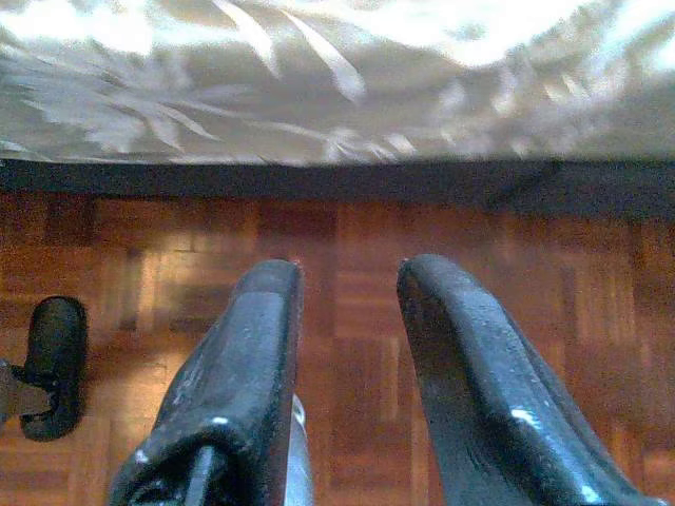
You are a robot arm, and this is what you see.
What's the distance to pixel <408, 141> from the camera position in centimeters? Digits only. 42.6
How far is pixel <363, 350> from pixel <226, 99> in centimeters? Digits only. 46.9
What's the depth to pixel <122, 405> in centimeters? Digits only. 65.7
